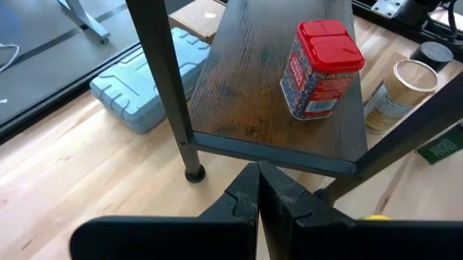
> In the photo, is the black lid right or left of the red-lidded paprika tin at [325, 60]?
Right.
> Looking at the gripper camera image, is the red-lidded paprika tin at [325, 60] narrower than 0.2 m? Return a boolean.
True
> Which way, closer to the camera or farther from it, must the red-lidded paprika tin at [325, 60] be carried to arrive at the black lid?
Farther.
